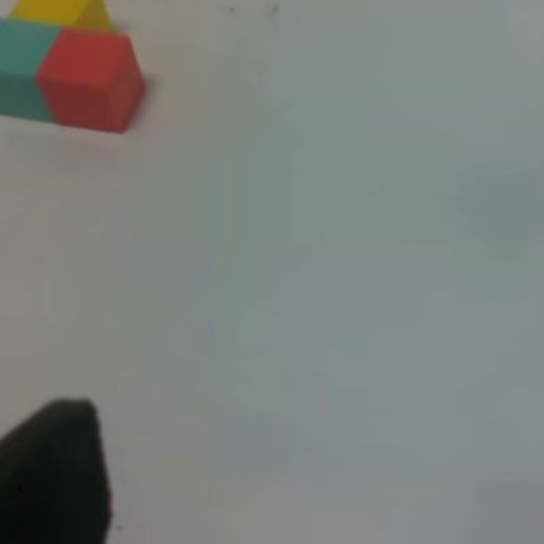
1. With the wrist camera held in place, toward which side should the teal cube @ column 11, row 54 be moved to centre it horizontally in the image?
[A] right
[B] left
[A] right
2. Does the red cube @ column 89, row 77 measure less than 0.038 m in width?
[A] No
[B] Yes
[A] No
3. In which horizontal direction must the red cube @ column 89, row 77 be translated to be centred in the frame?
[A] left
[B] right
[B] right
